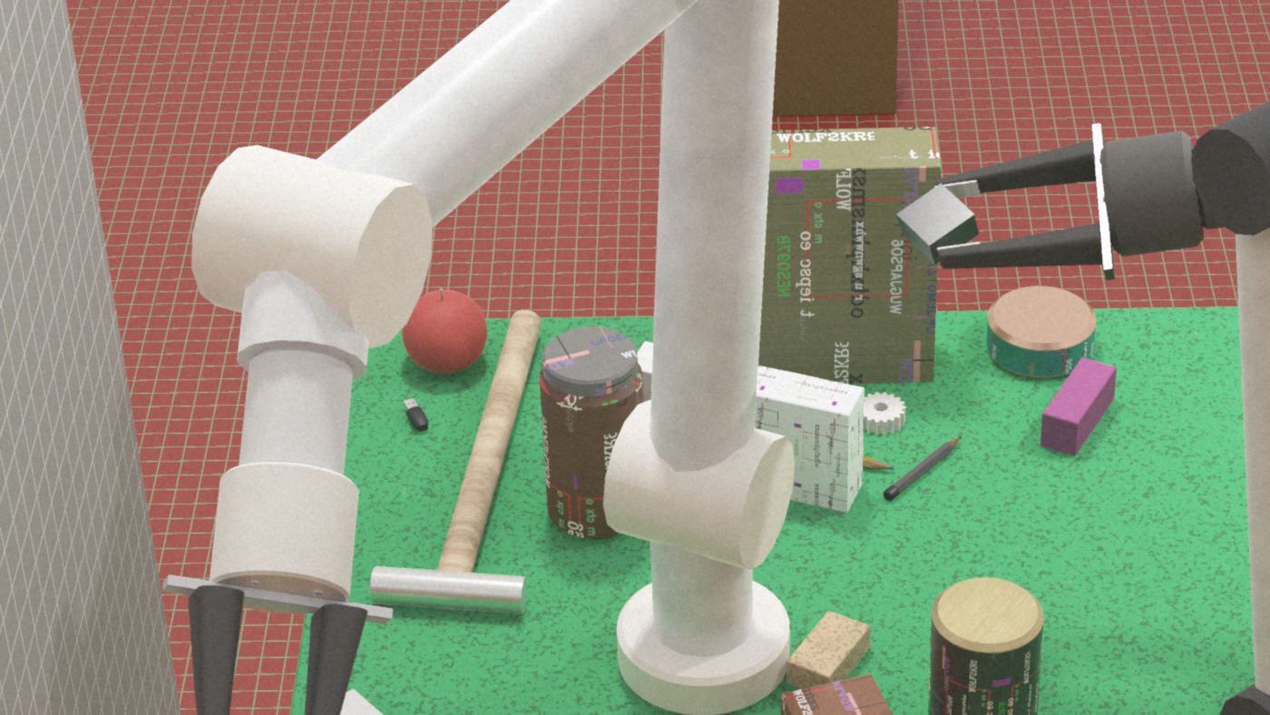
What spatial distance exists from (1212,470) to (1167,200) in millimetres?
388

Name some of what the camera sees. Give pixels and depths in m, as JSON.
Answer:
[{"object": "pencil", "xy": [920, 469], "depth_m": 2.329}, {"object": "hammer", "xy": [473, 503], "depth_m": 2.286}]

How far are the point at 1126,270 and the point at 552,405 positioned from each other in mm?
1724

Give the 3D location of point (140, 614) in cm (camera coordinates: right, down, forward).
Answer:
(-41.9, 21.8, 261.5)

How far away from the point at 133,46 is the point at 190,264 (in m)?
0.555

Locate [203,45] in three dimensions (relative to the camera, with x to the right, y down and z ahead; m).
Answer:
(-0.601, -0.435, 4.309)

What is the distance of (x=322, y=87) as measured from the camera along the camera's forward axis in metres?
4.210

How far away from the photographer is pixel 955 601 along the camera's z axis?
2054mm

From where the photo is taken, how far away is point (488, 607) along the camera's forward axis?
7.263 ft

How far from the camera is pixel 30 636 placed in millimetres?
2205

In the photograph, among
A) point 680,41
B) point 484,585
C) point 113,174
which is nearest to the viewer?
point 680,41

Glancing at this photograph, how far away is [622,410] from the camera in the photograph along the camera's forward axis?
7.279 ft

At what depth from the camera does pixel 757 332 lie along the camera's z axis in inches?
79.11

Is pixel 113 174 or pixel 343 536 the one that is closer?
pixel 343 536

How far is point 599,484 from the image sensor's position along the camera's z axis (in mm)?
2250

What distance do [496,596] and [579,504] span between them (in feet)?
0.333

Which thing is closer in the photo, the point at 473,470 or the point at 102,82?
the point at 473,470

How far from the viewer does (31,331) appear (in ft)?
7.294
